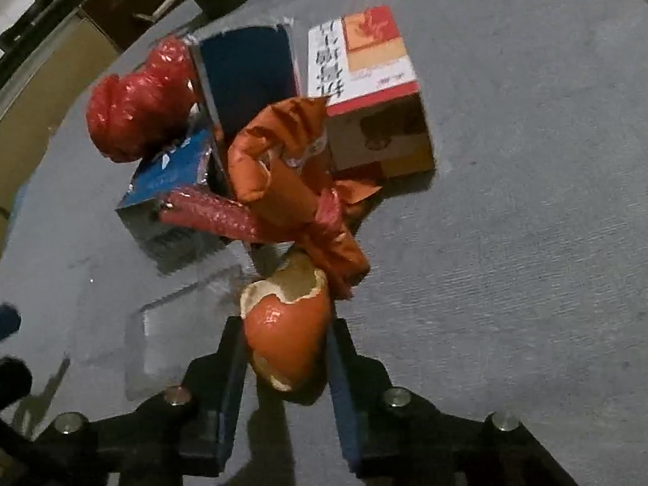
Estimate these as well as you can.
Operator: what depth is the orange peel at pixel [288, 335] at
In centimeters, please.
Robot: 10.8 centimeters
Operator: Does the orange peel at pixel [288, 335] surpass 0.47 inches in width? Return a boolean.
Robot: true
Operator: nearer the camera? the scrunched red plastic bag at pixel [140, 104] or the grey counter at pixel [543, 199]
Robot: the grey counter
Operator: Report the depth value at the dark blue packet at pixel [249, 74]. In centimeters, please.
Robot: 12.1 centimeters
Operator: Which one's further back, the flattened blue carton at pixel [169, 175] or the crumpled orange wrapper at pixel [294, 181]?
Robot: the flattened blue carton
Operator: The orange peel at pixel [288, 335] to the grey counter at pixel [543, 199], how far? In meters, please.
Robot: 0.112 meters
